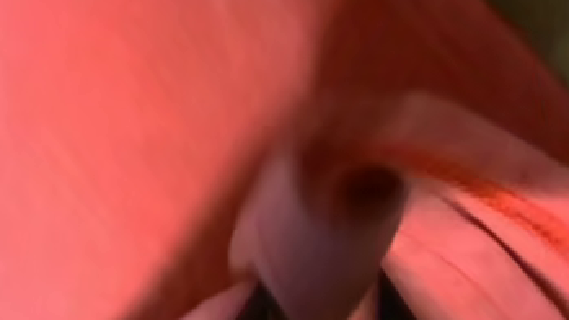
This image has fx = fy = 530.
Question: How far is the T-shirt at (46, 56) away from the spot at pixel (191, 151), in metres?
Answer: ~0.080 metres

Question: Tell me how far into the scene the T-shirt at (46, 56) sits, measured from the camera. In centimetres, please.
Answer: ~22.2 centimetres

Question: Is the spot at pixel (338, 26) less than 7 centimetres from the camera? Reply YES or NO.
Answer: NO

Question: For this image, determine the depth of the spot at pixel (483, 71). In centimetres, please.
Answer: ~13.2 centimetres

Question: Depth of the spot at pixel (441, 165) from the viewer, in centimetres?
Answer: ~14.6 centimetres

